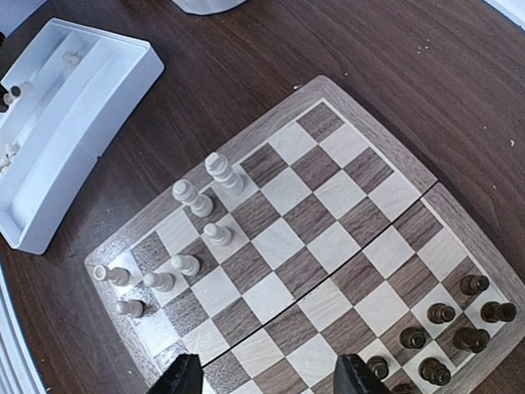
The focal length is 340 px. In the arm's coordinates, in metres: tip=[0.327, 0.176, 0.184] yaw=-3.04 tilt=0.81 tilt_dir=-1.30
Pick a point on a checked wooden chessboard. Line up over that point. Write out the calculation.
Checked wooden chessboard: pixel (351, 239)
Going straight down, the gripper lands at: (304, 341)
Offset right in the image ≈ 0.039 m
Offset up in the image ≈ 0.072 m
Image right, in the arm's axes = (cos(yaw), sin(yaw)) = (cos(-3.04), sin(-3.04)) = (-0.995, -0.101)
Image up, in the arm's axes = (-sin(yaw), cos(yaw)) = (0.101, -0.995)
Move = offset right · image right + offset up · image up = 0.039 · (-0.995, -0.101) + 0.072 · (0.101, -0.995) = (-0.032, -0.076) m
Target = tip + move = (0.327, 0.176) + (-0.032, -0.076) = (0.295, 0.100) m
Length of the move = √((-0.032)² + (-0.076)²) = 0.082 m
Lined up before moving (within 0.02 m)? 0.082 ≥ 0.02, so no
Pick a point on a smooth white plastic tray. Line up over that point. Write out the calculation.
Smooth white plastic tray: pixel (74, 107)
Going straight down, the gripper lands at: (304, 341)
Offset right in the image ≈ -0.280 m
Offset up in the image ≈ 0.266 m
Image right, in the arm's axes = (cos(yaw), sin(yaw)) = (cos(-3.04), sin(-3.04)) = (-0.995, -0.101)
Image up, in the arm's axes = (-sin(yaw), cos(yaw)) = (0.101, -0.995)
Move = offset right · image right + offset up · image up = -0.280 · (-0.995, -0.101) + 0.266 · (0.101, -0.995) = (0.305, -0.236) m
Target = tip + move = (0.327, 0.176) + (0.305, -0.236) = (0.632, -0.060) m
Length of the move = √(0.305² + (-0.236)²) = 0.386 m
Lined up before moving (within 0.02 m)? 0.386 ≥ 0.02, so no
